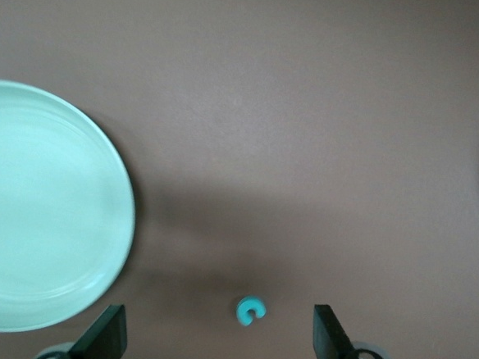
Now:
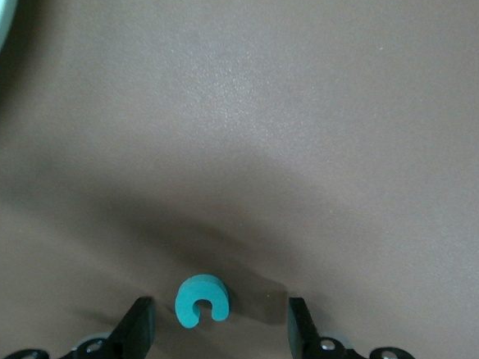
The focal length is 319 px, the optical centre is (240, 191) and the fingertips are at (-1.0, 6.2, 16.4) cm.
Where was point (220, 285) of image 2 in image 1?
[258, 299]
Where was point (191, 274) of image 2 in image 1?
[242, 297]
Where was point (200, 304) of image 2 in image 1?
[249, 311]
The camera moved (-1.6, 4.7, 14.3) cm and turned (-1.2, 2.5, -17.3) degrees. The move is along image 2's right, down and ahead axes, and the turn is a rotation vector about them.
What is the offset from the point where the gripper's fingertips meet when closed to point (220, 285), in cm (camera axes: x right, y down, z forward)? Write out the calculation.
In image 1: (258, 299)
Lens distortion: small
Without the rotation = (258, 299) rotated by (1.2, -2.5, 17.3) degrees = (212, 290)
Shift in x = 212 - 220 = -8 px, too small to triangulate
Estimated depth: about 15.0 cm
Right of the camera = (x - centre x) * depth / focal length = (220 - 240) * 15.0 / 319 = -0.9 cm
Down from the camera = (y - centre y) * depth / focal length = (285 - 191) * 15.0 / 319 = 4.4 cm
Offset = (right, down, depth) - fingertips = (-0.9, 4.4, 15.0) - (-1.0, 6.2, 16.4) = (0.1, -1.8, -1.4) cm
Between the fingers? no
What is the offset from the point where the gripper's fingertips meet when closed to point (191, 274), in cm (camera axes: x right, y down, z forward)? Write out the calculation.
In image 1: (242, 297)
Lens distortion: small, but the shift is too small to rely on once the turn is undone
Estimated depth: about 15.2 cm
Right of the camera = (x - centre x) * depth / focal length = (191 - 240) * 15.2 / 319 = -2.3 cm
Down from the camera = (y - centre y) * depth / focal length = (274 - 191) * 15.2 / 319 = 4.0 cm
Offset = (right, down, depth) - fingertips = (-2.3, 4.0, 15.2) - (-1.0, 6.2, 16.4) = (-1.3, -2.2, -1.2) cm
Between the fingers? no
